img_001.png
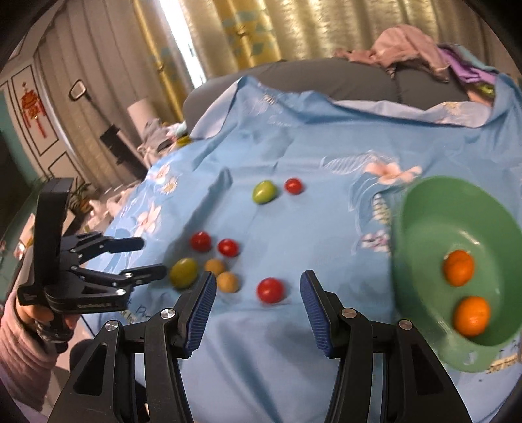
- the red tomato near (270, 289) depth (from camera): 199mm
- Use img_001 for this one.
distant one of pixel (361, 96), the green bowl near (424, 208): pixel (361, 96)
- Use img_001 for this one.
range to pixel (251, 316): 171mm
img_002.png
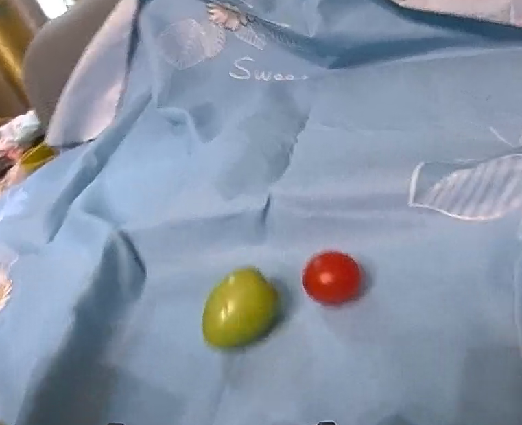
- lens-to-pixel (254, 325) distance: 197mm
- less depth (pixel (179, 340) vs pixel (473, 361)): pixel (473, 361)
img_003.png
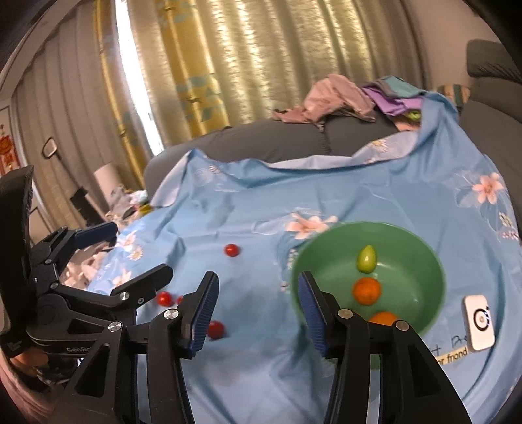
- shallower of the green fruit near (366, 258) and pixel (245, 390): pixel (245, 390)
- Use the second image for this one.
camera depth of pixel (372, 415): 156mm
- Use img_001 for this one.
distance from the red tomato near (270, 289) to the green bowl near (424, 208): 210mm
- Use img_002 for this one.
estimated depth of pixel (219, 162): 290mm
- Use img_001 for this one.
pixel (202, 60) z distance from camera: 762mm
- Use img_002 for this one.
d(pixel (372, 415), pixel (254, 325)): 71mm
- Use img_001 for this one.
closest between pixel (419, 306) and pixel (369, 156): pixel (419, 306)
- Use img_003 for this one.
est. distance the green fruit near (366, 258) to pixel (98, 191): 1756mm
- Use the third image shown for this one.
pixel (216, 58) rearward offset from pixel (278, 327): 564mm
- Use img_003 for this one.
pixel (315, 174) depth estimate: 625mm
